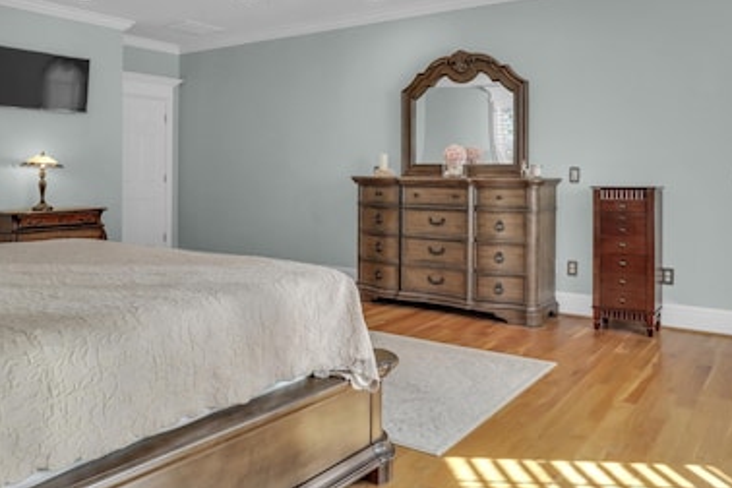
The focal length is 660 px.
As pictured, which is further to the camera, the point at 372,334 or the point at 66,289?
the point at 372,334

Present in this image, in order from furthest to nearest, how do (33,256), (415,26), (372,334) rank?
(415,26) → (372,334) → (33,256)

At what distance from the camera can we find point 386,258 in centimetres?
540

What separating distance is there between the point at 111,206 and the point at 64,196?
0.47 meters

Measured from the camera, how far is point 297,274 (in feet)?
7.33

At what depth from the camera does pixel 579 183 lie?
497 centimetres

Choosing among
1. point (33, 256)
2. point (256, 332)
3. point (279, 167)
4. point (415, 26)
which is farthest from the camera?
point (279, 167)

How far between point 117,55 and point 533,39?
12.8 ft

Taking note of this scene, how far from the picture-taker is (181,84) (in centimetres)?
737

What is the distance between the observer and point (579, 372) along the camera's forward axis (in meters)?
3.67

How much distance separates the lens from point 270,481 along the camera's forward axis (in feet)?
6.48

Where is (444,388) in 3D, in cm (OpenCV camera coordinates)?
(40, 72, 340)

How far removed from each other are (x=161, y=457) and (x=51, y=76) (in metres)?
4.94

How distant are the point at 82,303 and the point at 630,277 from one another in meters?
3.75

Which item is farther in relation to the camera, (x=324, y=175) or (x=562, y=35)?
(x=324, y=175)

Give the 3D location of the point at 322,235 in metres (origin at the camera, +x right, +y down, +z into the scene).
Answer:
(-0.43, -0.09, 6.46)

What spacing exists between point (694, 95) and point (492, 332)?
2.14 meters

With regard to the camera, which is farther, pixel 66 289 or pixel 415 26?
pixel 415 26

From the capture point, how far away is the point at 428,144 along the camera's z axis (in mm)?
5584

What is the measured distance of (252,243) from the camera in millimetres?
6986

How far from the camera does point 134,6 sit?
5.62 m

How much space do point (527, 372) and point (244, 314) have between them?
2.15 m

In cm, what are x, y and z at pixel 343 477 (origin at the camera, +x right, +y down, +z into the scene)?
(-7, 76, 224)
